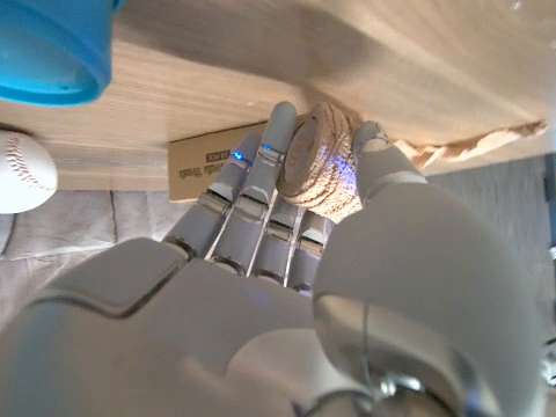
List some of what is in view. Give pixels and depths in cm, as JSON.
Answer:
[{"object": "blue-lidded container", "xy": [9, 48], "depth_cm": 8.6}, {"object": "ball", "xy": [1, 172], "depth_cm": 22.2}]

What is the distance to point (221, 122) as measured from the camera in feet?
0.860

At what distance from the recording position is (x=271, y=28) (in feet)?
0.475

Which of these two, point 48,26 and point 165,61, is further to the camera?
point 165,61

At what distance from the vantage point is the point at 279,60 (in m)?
0.172

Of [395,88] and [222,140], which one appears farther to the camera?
[222,140]

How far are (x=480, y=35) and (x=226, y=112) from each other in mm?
192

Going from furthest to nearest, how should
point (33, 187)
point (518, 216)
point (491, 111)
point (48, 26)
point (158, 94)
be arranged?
point (518, 216) → point (491, 111) → point (33, 187) → point (158, 94) → point (48, 26)

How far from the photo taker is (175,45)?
6.02 inches

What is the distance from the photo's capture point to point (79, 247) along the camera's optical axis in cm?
56.7

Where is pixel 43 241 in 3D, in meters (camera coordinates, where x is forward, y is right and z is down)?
(0.540, -0.487, 0.064)

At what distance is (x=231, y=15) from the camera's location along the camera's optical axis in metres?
0.134

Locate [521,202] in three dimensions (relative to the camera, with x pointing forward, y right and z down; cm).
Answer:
(147.3, 141.4, -3.2)

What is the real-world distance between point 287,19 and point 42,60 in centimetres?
10.8

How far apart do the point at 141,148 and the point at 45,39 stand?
26.8cm

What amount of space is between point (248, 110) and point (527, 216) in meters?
1.912

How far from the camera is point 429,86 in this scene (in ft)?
0.726

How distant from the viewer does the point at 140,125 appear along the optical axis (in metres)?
0.258
